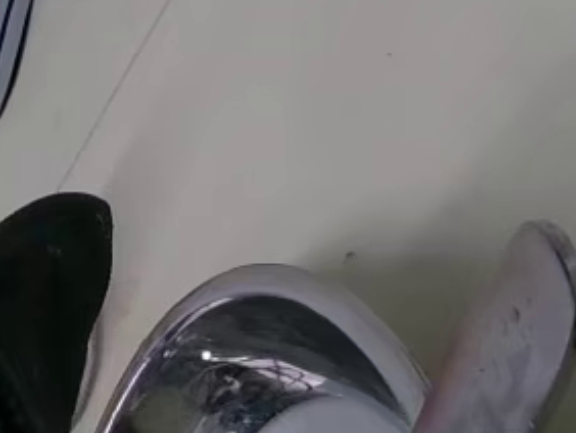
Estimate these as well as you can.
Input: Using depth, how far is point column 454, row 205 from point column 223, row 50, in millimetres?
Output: I'd say 125 mm.
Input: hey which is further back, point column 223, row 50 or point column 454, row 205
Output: point column 223, row 50
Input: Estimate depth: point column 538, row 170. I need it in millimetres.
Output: Approximately 127 mm.
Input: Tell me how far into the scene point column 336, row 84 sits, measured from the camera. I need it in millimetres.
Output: 186 mm or so.
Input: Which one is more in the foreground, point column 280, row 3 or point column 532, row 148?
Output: That's point column 532, row 148.
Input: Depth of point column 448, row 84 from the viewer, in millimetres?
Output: Approximately 151 mm.
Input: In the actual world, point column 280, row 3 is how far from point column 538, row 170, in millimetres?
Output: Straight line: 115 mm.
